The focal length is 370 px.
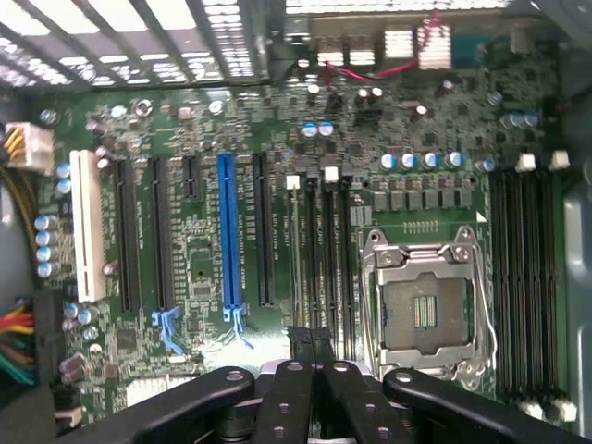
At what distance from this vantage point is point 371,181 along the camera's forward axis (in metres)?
0.222

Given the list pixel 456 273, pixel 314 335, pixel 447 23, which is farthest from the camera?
pixel 456 273

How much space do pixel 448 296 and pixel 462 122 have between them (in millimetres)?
107

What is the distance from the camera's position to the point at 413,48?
0.637 ft

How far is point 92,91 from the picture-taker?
216 mm

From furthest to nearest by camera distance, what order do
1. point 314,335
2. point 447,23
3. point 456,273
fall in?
point 456,273, point 447,23, point 314,335

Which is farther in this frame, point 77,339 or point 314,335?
point 77,339

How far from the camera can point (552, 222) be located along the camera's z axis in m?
0.221

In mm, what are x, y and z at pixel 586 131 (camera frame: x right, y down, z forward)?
(167, -54, 207)

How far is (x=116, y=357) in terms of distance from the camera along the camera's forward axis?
0.220m

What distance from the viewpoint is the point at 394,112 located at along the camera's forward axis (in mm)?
222

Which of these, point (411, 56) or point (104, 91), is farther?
point (104, 91)

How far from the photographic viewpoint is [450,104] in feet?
0.731

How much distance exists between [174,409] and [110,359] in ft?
0.546

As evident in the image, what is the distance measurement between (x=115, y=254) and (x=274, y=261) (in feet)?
0.316

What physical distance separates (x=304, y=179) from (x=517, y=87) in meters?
0.145

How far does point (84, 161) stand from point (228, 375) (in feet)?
0.538

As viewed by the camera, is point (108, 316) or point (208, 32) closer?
point (208, 32)

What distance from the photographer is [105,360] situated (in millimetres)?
220

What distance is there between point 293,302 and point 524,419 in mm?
150

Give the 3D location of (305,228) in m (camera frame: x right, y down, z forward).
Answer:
(0.006, 0.002, 0.219)

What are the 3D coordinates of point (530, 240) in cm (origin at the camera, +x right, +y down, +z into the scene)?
(14.4, 0.9, 22.0)

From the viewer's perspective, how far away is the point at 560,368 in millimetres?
225
